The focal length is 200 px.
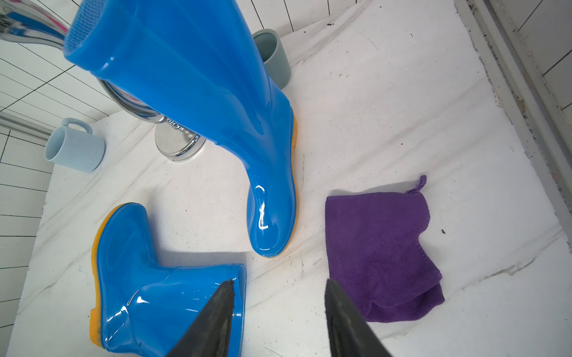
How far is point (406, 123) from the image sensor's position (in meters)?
0.302

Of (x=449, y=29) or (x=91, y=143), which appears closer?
(x=449, y=29)

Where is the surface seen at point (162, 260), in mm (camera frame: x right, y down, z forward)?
(-233, 154, 401)

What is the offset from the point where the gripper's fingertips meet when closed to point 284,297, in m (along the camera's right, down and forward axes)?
(0.008, 0.117, 0.206)

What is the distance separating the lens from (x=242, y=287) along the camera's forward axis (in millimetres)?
316

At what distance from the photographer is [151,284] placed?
0.344m

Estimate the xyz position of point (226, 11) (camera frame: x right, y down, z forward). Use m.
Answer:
(-0.048, -0.143, 0.184)

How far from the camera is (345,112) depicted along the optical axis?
341 mm

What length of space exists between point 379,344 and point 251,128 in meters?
0.223

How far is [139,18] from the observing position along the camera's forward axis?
0.131 metres

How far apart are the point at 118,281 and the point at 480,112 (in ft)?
2.005

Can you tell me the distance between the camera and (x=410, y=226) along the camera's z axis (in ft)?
0.772

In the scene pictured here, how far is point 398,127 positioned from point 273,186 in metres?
0.209

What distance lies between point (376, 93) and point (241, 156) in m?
0.247

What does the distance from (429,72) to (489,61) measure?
0.072 metres

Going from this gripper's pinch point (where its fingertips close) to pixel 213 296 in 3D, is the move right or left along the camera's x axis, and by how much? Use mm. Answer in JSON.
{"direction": "left", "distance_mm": 25}

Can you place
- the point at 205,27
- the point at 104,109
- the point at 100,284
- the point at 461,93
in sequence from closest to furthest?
the point at 205,27, the point at 461,93, the point at 100,284, the point at 104,109

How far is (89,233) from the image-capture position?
50.4 centimetres

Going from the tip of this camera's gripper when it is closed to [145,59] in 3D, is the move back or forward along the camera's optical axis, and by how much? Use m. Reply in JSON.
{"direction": "forward", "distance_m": 0.039}

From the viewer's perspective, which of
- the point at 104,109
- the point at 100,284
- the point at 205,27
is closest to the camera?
the point at 205,27

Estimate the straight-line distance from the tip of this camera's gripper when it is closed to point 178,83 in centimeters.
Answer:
15.6

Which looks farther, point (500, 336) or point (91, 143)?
point (91, 143)

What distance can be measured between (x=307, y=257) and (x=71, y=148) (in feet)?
2.086

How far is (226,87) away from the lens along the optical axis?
207 mm

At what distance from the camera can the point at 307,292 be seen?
29.2 cm

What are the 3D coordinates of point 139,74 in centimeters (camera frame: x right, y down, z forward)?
(-9.3, -6.5, 13.5)

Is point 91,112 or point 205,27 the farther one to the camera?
point 91,112
